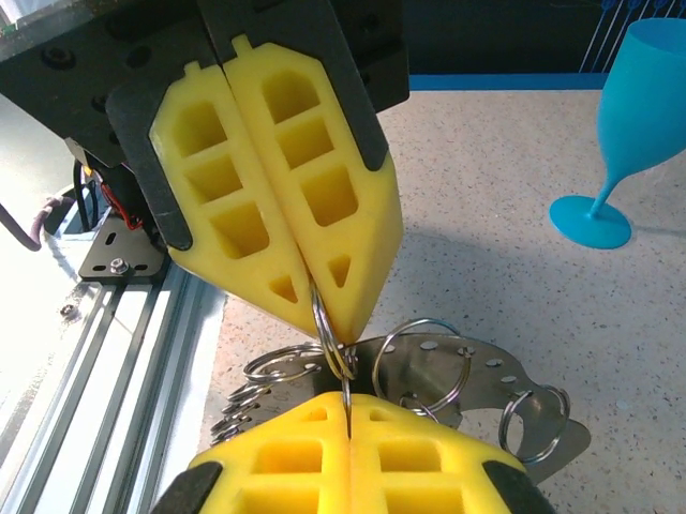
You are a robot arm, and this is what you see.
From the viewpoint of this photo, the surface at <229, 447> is 6.8 centimetres away.
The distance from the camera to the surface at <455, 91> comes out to 58.7 centimetres.
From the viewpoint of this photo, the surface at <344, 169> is 8.7 centimetres away.
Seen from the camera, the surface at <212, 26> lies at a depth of 8.9 centimetres.
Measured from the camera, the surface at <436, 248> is 37.8 centimetres away.
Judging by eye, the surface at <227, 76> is 8.9 centimetres from the camera.
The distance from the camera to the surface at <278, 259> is 8.7 centimetres.
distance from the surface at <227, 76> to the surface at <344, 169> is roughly 3.2 centimetres
